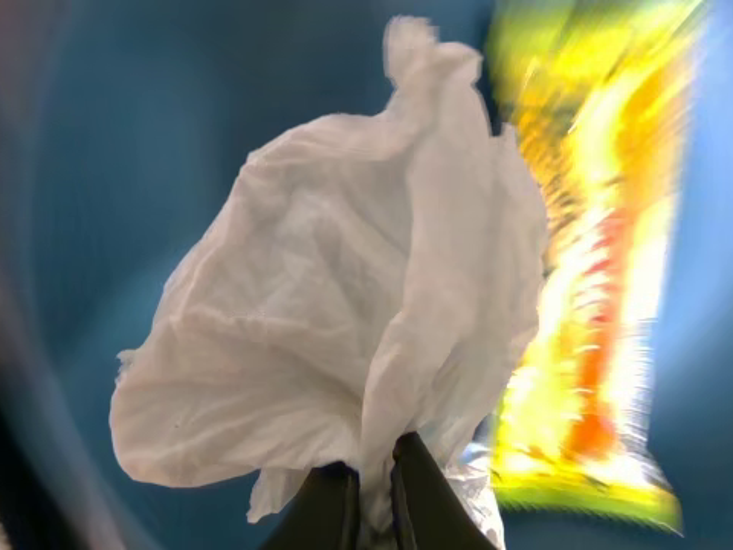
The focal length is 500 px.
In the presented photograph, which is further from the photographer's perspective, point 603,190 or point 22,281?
point 22,281

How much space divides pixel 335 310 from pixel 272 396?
21 mm

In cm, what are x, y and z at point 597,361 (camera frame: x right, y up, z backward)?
(6.1, -2.3, -13.0)

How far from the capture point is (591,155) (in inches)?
4.90

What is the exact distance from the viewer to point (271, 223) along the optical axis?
9.5 cm

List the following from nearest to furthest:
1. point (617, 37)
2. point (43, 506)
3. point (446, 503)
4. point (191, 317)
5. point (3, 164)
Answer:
point (446, 503) → point (191, 317) → point (617, 37) → point (3, 164) → point (43, 506)

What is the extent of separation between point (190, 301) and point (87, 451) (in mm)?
102

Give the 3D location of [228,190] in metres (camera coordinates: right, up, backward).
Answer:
(-0.040, 0.024, -0.143)

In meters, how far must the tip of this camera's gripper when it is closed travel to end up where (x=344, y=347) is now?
0.020

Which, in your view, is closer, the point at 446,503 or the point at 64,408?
the point at 446,503

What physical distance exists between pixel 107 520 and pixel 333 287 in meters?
0.130

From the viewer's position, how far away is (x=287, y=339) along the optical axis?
0.094 meters

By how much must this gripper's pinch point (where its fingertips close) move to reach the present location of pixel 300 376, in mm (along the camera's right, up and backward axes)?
(-12, 14, -1)

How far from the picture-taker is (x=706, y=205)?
0.132 meters

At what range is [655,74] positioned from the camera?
0.121 meters

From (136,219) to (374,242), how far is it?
8.3 centimetres

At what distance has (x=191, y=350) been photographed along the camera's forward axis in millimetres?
94

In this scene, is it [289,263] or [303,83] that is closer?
[289,263]

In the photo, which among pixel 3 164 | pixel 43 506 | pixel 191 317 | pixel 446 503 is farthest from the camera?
pixel 43 506

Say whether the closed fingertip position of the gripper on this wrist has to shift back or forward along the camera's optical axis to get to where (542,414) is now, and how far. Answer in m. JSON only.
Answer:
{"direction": "forward", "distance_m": 0.038}

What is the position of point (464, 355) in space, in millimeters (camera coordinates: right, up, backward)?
(20, -16, -99)

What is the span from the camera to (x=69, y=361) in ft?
0.500

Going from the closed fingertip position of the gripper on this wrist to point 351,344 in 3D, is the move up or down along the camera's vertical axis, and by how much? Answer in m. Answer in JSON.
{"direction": "up", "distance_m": 0.020}

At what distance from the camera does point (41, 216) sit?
0.473ft

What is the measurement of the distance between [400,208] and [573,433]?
0.082 meters

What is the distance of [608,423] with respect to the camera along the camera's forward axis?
5.12 inches

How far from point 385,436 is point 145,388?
0.047 metres
